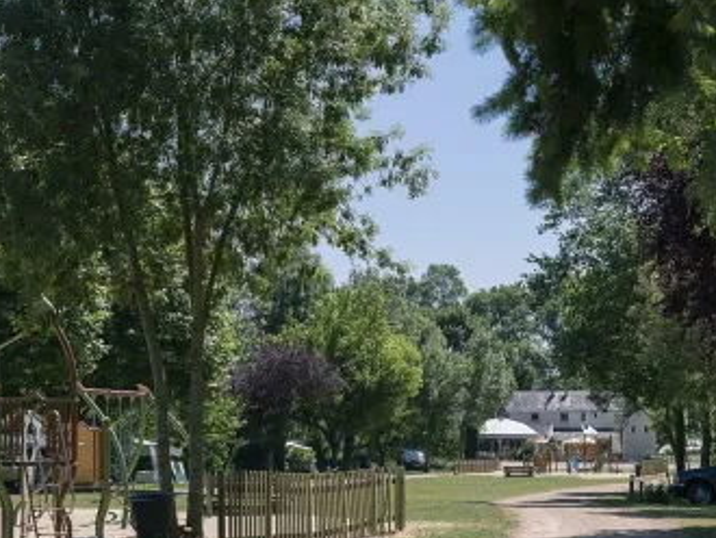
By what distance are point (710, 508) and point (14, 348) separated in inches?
773

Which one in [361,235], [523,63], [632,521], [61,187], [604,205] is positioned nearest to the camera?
[523,63]

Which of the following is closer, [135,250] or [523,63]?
[523,63]

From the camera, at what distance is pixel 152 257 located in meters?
20.1

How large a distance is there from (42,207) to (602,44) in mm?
10309

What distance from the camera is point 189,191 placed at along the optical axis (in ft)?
60.1

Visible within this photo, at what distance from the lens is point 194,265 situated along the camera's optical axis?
18.8 m

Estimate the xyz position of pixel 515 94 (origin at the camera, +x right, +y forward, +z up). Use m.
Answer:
(0.91, 8.55, 1.02)

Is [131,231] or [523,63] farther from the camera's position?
[131,231]

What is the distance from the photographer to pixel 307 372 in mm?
61361

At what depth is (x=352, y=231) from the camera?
20.6m

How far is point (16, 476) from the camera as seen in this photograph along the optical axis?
23.5m

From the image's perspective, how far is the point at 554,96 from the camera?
8.22 metres

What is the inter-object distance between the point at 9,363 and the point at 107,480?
57.4 ft

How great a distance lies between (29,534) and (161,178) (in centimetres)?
901

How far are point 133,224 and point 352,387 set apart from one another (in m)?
50.1

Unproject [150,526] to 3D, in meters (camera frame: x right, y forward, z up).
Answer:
(-2.54, 17.47, -3.15)

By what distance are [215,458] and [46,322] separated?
86.4 feet

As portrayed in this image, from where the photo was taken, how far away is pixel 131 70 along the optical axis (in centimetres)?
1659

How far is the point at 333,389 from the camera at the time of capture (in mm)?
62384

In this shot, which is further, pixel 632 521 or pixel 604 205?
pixel 604 205

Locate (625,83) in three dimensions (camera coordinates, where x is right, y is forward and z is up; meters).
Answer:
(1.49, 8.24, 1.04)

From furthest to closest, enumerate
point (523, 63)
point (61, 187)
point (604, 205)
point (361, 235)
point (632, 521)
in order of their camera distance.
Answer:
point (604, 205) > point (632, 521) > point (361, 235) > point (61, 187) > point (523, 63)
